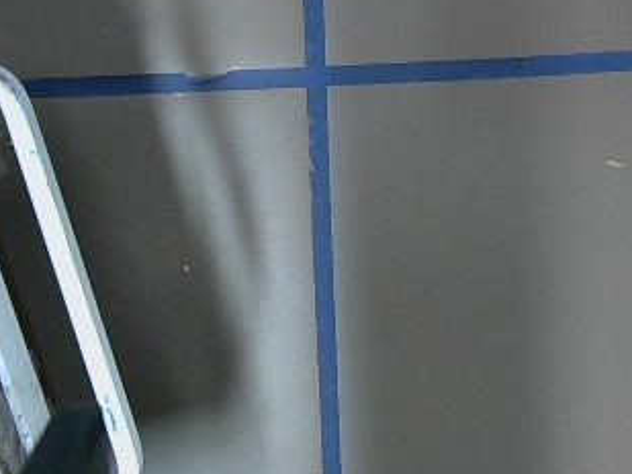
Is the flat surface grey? Yes, the flat surface is grey.
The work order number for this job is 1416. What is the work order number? 1416
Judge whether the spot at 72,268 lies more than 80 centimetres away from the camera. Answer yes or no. No
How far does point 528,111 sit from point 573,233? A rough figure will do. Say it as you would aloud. Seven centimetres
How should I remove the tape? Lift one end and peel it back slowly at a low angle so it doesn't tear.
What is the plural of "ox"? Oxen
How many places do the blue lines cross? Just one
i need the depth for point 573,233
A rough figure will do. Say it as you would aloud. Forty-eight centimetres
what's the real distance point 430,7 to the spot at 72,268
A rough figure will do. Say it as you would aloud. Twenty-two centimetres
